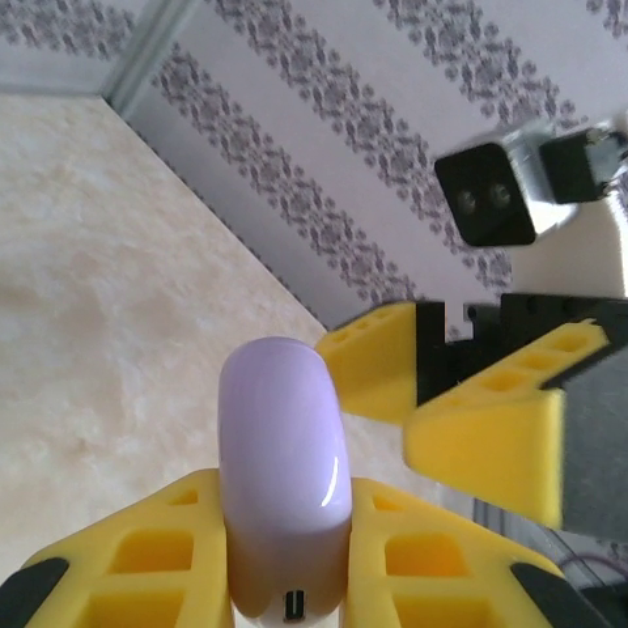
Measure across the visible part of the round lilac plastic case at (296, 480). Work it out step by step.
Actual size ≈ 1.9 cm
Edges: (219, 484), (351, 478)
Size in the image = √((351 − 219)² + (484 − 478)²) = 132 px
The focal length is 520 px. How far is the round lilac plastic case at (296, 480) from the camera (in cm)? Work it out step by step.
Depth = focal length × actual size ÷ size in the image = 520 × 1.9 ÷ 132 = 7.5 cm
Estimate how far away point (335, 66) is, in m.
0.63
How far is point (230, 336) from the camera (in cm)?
52.5
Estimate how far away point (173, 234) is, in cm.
57.9
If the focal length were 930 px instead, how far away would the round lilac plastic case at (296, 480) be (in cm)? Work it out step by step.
Depth = focal length × actual size ÷ size in the image = 930 × 1.9 ÷ 132 = 13.4 cm
